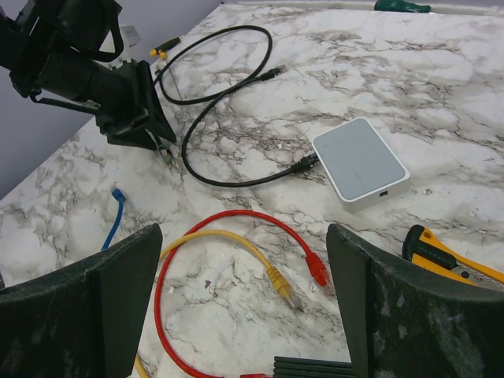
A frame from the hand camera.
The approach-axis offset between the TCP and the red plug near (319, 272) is 4.5 centimetres.
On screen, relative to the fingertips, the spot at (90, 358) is lower.
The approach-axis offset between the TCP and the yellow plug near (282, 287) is 3.5 centimetres.
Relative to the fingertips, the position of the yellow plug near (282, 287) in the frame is lower.
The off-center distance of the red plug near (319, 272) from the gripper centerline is 6.6 centimetres right.
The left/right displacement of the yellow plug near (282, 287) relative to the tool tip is 3.2 centimetres right.
